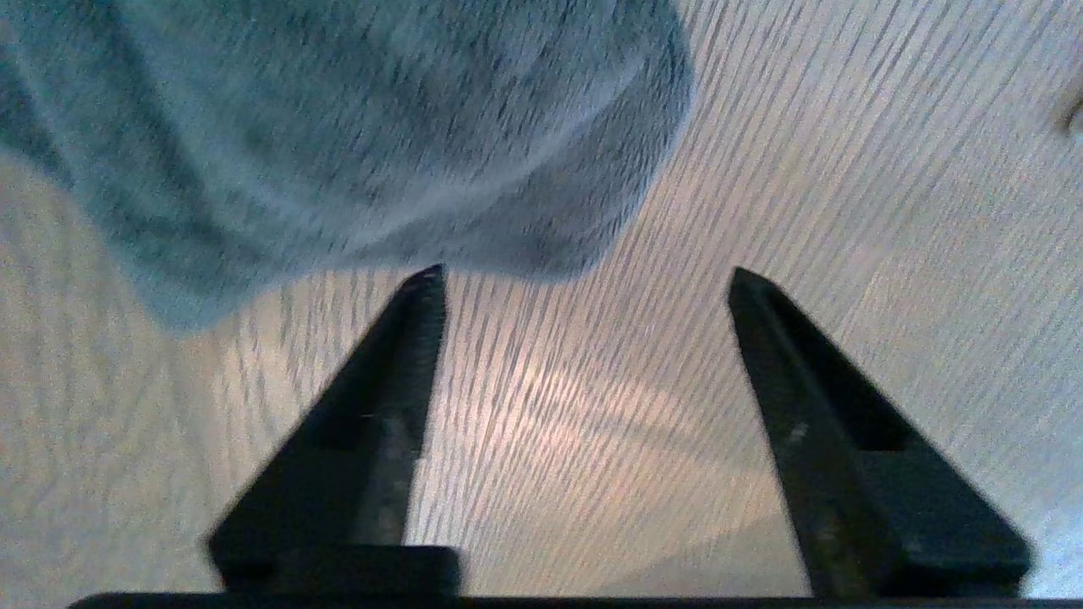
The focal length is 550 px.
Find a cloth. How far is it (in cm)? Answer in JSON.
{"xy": [355, 128], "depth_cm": 13.1}
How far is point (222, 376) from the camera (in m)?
0.211
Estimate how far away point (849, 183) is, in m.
0.183
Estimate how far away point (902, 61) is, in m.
0.159
